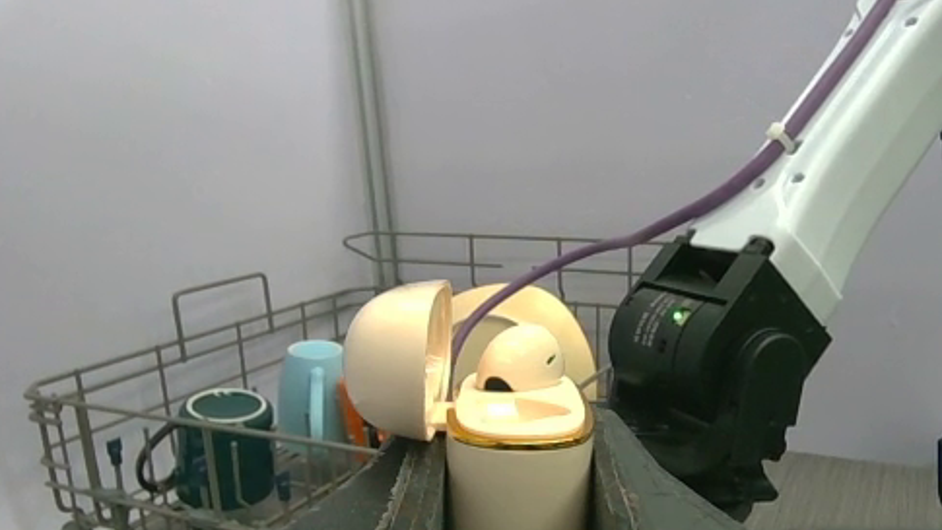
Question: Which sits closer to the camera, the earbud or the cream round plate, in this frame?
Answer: The earbud

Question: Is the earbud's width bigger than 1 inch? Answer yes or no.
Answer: No

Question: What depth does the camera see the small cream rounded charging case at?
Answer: 4.6 inches

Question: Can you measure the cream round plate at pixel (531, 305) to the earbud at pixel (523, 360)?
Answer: 21.7 inches

